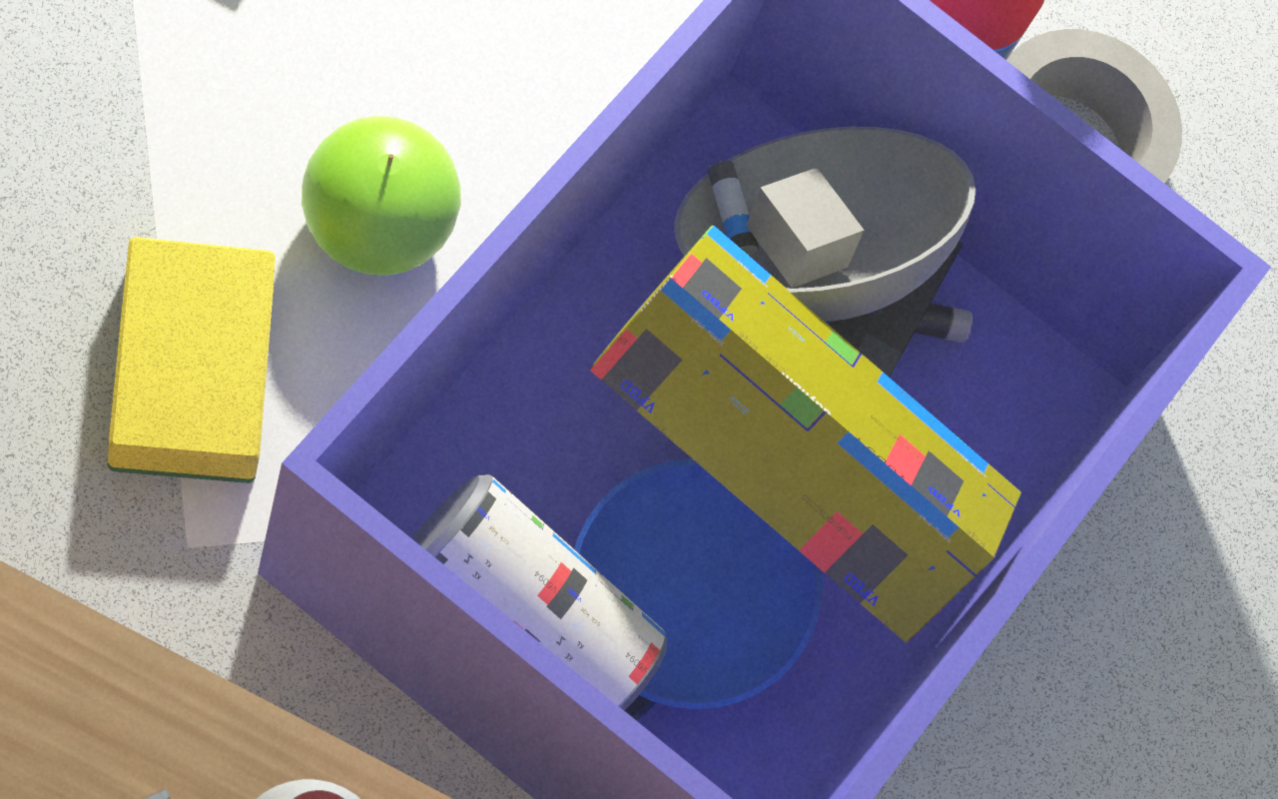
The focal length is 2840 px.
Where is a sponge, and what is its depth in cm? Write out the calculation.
Location: (192, 361)
Edges: (181, 476), (202, 244)
Size in pixels = sqrt((202 - 181)^2 + (476 - 244)^2) = 233 px
Real size ≈ 11.9 cm
Depth = focal length * real size / size in pixels = 2840 * 11.9 / 233 = 145.0 cm
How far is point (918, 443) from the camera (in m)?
1.357
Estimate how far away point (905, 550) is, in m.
1.337
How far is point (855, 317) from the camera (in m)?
1.487
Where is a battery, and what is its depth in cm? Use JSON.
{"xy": [732, 206], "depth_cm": 146.6}
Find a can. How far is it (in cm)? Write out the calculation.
Location: (544, 587)
Edges: (444, 501), (654, 672)
Size in pixels = sqrt((654 - 444)^2 + (672 - 501)^2) = 271 px
Real size ≈ 12.8 cm
Depth = focal length * real size / size in pixels = 2840 * 12.8 / 271 = 134.1 cm
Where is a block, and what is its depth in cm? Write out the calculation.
Location: (804, 227)
Edges: (772, 183), (836, 270)
Size in pixels = sqrt((836 - 772)^2 + (270 - 183)^2) = 108 px
Real size ≈ 5.5 cm
Depth = focal length * real size / size in pixels = 2840 * 5.5 / 108 = 144.6 cm
